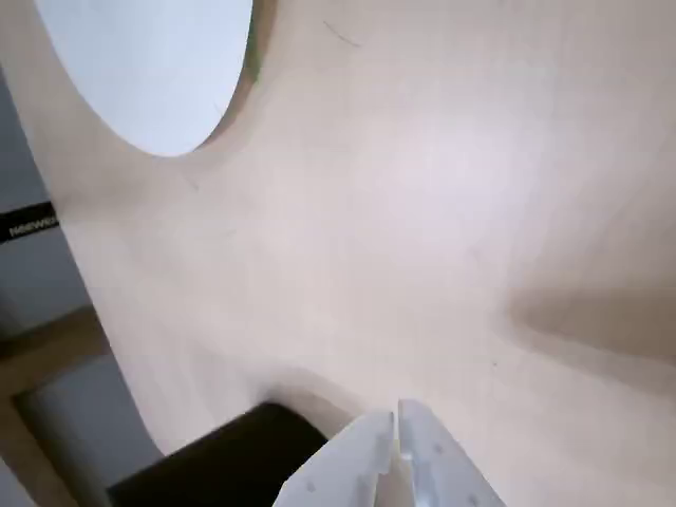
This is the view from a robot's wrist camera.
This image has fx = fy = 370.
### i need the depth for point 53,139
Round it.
7in

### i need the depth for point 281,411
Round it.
6in

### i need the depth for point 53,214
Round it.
9in

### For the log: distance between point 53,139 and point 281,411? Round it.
7in

